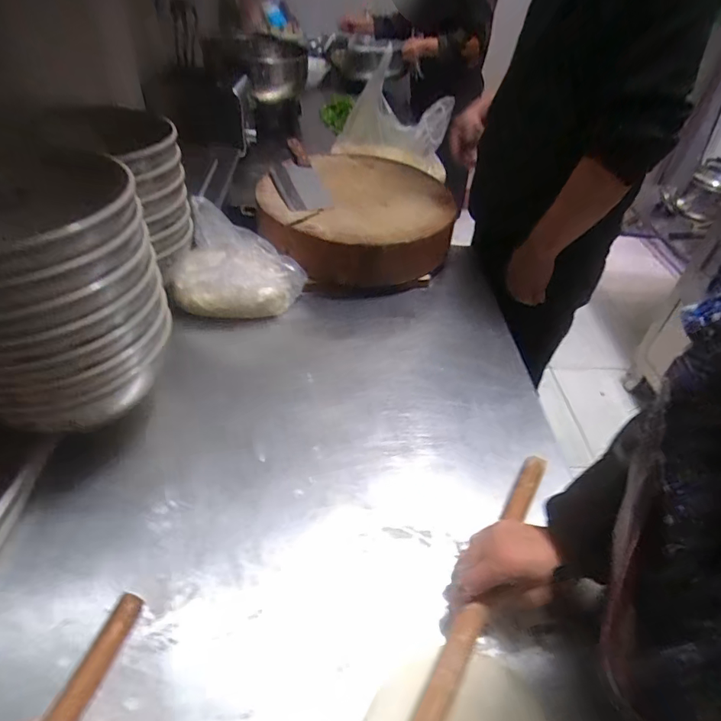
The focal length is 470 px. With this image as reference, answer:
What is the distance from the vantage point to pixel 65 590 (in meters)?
0.47

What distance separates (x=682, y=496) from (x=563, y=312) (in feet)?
2.91

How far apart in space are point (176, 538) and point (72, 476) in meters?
0.16

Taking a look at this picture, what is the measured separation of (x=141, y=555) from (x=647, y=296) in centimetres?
240.7

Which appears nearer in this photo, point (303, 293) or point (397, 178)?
point (303, 293)

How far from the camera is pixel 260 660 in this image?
457 millimetres

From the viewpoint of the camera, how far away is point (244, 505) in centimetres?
56.6

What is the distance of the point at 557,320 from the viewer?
40.29 inches

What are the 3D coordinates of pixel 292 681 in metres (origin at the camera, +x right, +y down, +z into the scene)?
(-0.065, 0.305, 0.448)

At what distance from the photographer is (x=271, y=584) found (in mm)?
504

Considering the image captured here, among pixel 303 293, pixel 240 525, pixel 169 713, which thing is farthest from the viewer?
pixel 303 293

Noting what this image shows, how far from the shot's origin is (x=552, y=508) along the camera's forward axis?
1.650 feet

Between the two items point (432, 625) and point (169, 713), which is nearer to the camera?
point (169, 713)

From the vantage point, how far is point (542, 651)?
47.5cm

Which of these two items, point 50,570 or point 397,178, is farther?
point 397,178

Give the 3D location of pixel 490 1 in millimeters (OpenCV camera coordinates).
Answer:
(433, -1191, 1568)

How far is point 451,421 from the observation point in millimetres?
690

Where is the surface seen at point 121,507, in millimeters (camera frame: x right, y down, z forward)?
(-275, 169, 544)

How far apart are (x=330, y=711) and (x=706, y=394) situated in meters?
0.43

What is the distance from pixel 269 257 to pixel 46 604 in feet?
1.91

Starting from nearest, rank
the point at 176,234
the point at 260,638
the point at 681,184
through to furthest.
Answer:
1. the point at 260,638
2. the point at 176,234
3. the point at 681,184

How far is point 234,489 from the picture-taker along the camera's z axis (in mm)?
582

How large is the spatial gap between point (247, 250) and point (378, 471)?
1.484 feet
